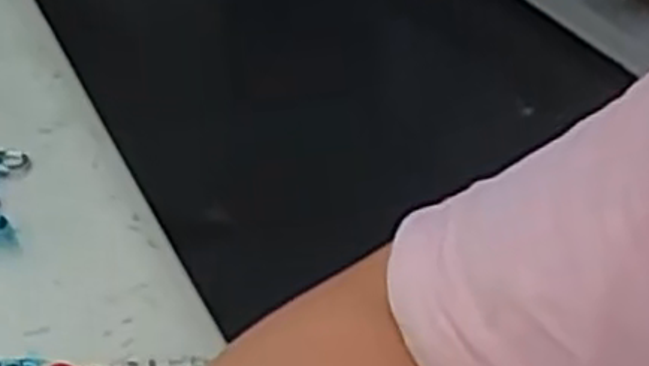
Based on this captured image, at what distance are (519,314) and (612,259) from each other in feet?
0.10

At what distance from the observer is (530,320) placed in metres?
0.31

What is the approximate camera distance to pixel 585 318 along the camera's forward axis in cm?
30.4

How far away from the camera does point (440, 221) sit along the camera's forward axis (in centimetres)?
36.9

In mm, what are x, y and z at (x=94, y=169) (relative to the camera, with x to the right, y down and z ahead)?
(-115, -7, 537)

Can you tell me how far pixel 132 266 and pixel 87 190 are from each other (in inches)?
2.82

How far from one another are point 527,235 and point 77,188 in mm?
266

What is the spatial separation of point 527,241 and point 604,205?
0.03 meters

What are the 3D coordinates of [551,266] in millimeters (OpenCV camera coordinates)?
(64, 24, 316)

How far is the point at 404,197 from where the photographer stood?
2.26 meters

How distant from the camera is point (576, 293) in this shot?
0.31 m

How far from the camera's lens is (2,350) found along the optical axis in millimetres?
432

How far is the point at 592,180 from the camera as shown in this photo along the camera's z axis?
318 millimetres

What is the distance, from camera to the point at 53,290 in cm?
45.9

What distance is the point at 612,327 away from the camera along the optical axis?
298 millimetres

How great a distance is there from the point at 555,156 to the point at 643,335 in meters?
0.07

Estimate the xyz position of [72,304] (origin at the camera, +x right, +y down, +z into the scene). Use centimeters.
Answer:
(-10.7, 5.2, 45.2)
